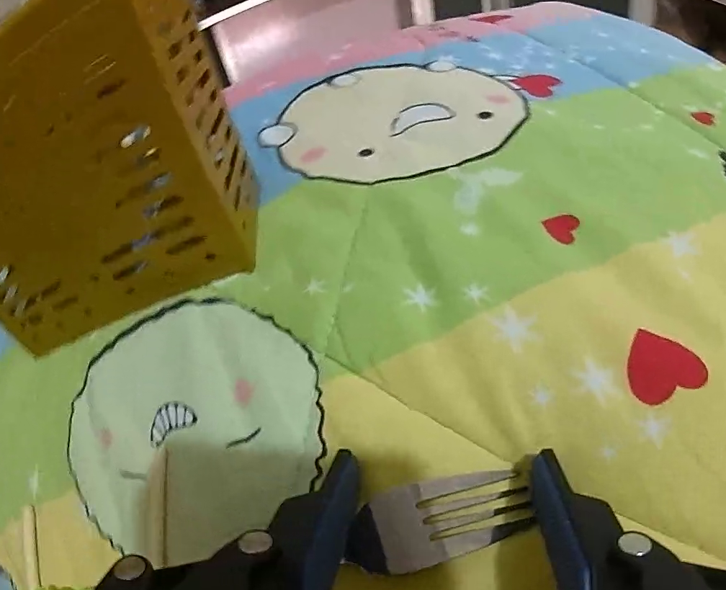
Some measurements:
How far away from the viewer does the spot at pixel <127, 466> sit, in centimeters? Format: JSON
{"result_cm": 14.0}
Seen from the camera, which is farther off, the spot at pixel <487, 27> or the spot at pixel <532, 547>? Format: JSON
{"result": "spot at pixel <487, 27>"}
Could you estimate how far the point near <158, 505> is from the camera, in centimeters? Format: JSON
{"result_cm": 12.8}
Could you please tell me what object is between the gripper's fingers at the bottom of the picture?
A fork
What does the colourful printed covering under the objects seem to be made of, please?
Fabric
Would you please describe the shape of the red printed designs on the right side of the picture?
The red printed designs are heart-shaped.
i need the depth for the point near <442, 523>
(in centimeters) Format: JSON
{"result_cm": 10.3}
